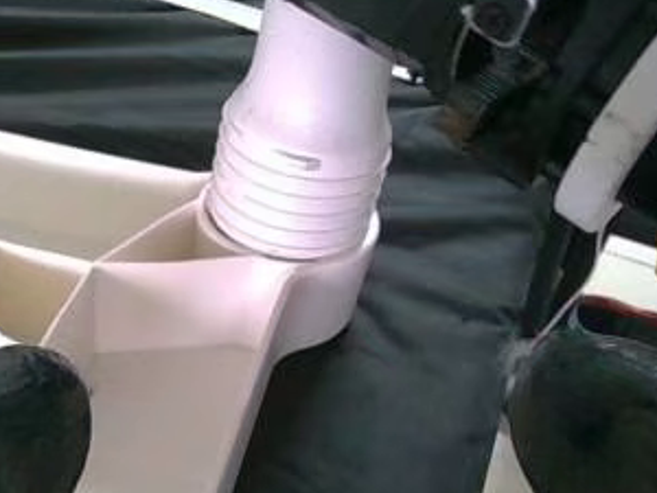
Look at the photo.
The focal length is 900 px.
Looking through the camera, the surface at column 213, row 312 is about 26 cm away.
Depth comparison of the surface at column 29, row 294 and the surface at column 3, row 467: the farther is the surface at column 29, row 294.
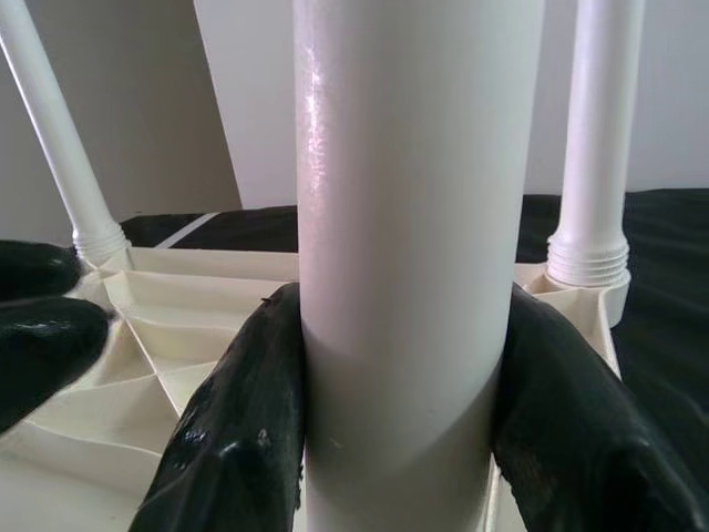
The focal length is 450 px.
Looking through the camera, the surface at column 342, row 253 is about 6 cm away.
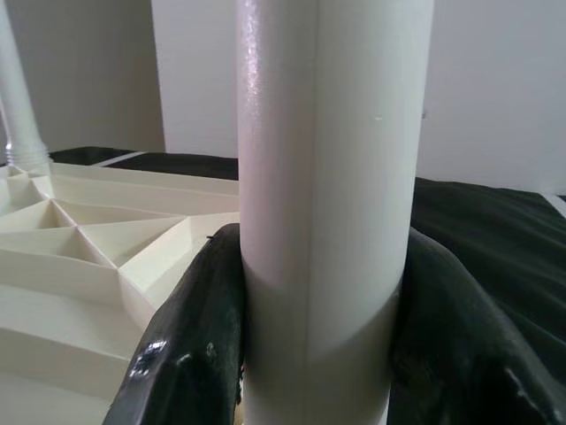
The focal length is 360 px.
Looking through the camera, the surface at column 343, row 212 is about 6 cm away.
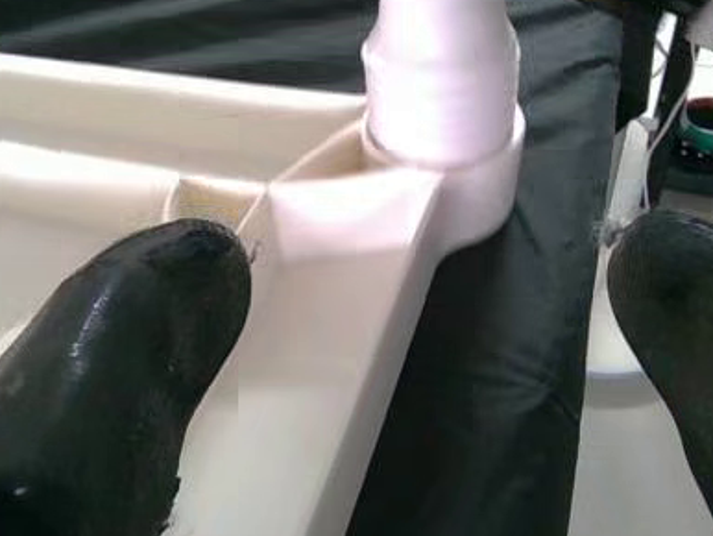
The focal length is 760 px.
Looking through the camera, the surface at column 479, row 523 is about 20 cm away.
